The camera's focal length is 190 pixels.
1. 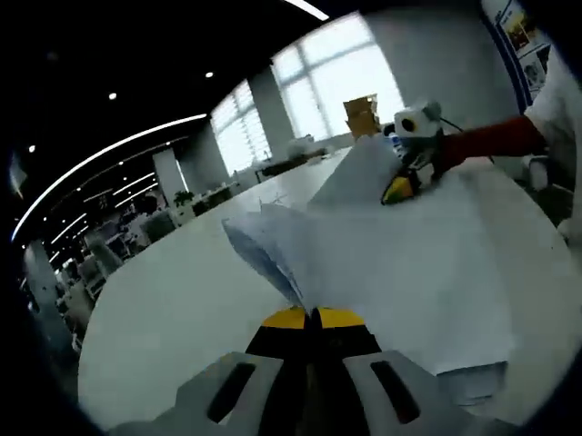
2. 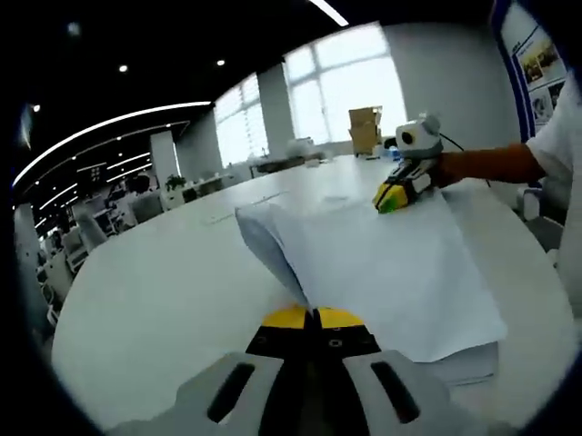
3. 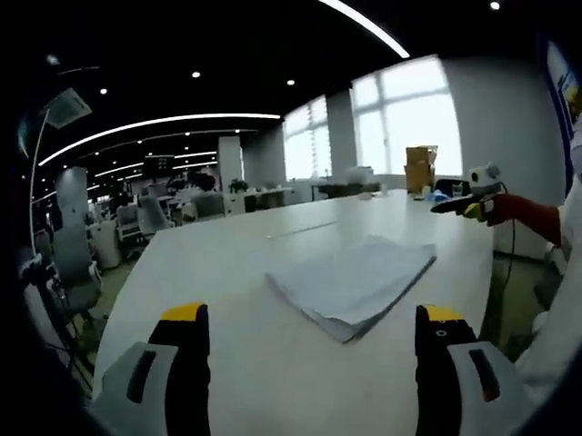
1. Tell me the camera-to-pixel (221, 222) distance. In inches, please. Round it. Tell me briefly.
Estimated at 37 in.
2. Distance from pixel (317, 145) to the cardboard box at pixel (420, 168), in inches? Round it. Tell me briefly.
My estimate is 107 in.
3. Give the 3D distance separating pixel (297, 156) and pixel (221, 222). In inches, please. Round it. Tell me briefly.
I'd say 153 in.
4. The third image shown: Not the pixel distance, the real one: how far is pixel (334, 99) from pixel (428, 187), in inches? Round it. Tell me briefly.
Estimated: 112 in.
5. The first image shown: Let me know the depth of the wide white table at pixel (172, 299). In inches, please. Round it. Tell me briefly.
The depth is 8 in.
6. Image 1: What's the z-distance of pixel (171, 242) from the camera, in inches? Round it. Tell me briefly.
Estimated at 22 in.
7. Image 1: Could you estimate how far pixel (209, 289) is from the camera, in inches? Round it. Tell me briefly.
The depth is 8 in.
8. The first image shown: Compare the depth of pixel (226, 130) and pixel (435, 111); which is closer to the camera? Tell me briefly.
It's pixel (435, 111).
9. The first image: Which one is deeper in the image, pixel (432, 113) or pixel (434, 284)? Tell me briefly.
That would be pixel (432, 113).
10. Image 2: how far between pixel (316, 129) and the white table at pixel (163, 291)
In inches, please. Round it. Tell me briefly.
Around 114 in, point to point.
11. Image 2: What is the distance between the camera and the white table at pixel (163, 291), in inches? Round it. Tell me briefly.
It's roughly 7 in from the lens.
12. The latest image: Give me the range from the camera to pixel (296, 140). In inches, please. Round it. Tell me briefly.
175 in or so.
